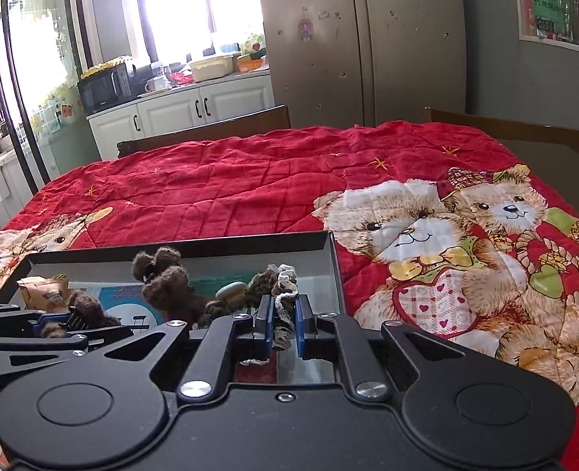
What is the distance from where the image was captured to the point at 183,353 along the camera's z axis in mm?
79

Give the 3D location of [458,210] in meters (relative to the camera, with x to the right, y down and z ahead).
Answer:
(0.172, -0.025, 0.270)

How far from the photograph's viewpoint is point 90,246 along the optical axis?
30.7 cm

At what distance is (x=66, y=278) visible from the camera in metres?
0.222

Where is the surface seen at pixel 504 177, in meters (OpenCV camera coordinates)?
(0.272, -0.072, 0.302)

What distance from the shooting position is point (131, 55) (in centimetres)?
168.3

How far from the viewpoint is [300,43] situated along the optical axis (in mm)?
1067

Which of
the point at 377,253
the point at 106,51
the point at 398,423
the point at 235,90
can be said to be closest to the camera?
the point at 398,423

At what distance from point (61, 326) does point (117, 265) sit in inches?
3.58

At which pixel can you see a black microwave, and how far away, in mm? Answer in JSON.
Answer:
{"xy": [104, 87], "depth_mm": 1524}

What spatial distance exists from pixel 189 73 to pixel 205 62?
0.149 metres

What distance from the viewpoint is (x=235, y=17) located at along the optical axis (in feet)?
5.334

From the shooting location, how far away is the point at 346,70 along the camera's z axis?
1.123 metres

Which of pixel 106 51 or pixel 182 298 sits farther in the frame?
pixel 106 51

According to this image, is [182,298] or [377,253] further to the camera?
[377,253]

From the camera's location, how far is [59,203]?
417 millimetres

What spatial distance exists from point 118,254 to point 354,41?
123.6cm

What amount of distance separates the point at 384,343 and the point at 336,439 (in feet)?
0.144

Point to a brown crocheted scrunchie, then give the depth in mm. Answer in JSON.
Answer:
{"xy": [283, 298], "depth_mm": 135}
